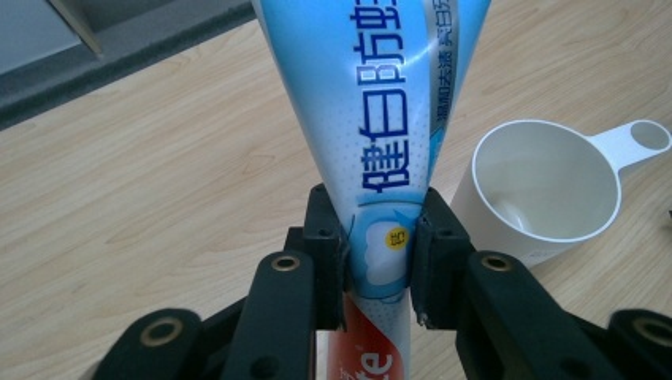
estimated depth of the toothpaste tube near (373, 135) (millimetres) ... 73
farther one between point (19, 168) and point (267, 244) ... point (19, 168)
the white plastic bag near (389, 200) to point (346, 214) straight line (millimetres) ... White plastic bag not found
farther from lens, point (647, 285) or point (61, 230) ... point (61, 230)
